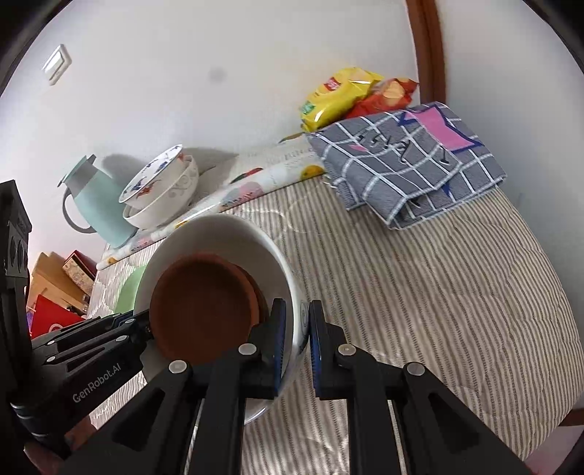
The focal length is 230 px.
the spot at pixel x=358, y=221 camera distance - 0.288 m.
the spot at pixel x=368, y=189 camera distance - 0.242 m.
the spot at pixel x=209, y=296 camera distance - 0.130 m.
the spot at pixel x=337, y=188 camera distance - 0.299 m.
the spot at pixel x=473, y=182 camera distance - 0.242 m.
